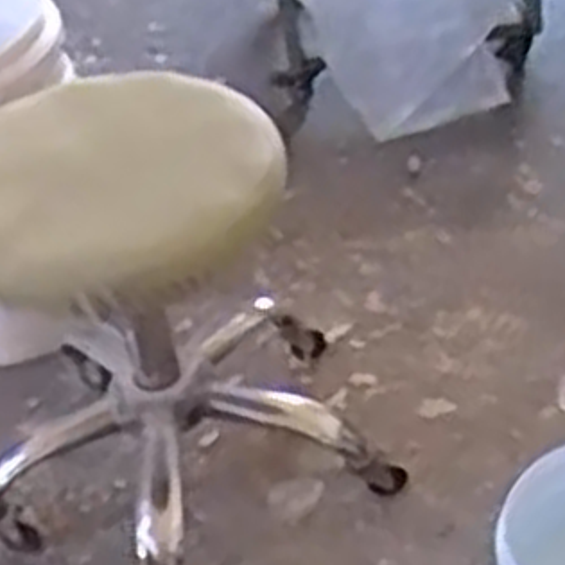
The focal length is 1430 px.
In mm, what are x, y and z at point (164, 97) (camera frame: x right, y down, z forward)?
(-121, -190, 1494)

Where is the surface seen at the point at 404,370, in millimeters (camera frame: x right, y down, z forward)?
(151, 109, 1764)

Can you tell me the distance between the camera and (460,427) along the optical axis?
5.517ft

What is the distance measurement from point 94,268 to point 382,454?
475 mm

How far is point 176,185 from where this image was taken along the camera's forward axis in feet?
4.48

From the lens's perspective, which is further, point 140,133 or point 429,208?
point 429,208

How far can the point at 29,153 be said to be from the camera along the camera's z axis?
4.863 ft

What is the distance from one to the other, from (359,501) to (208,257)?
425 mm

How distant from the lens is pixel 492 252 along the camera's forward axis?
1958mm

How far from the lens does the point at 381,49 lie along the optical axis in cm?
189.4

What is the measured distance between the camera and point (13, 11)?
5.762 feet

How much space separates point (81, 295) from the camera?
130.0 centimetres

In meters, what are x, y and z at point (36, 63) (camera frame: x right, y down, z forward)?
(-0.287, -0.257, 1.723)

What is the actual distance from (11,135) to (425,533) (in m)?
0.61

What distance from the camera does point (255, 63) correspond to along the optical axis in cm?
243.0

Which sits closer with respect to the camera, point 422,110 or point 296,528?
point 296,528

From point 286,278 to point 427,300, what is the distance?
20.7cm

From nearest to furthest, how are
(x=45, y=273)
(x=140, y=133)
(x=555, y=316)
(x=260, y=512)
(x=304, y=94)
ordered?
(x=45, y=273) < (x=140, y=133) < (x=260, y=512) < (x=555, y=316) < (x=304, y=94)

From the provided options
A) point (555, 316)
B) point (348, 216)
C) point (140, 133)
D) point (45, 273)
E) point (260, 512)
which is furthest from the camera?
point (348, 216)

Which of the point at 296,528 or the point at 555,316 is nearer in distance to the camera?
the point at 296,528

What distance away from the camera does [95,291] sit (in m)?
1.30

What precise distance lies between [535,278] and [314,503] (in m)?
0.48

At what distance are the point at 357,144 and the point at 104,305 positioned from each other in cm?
98.2
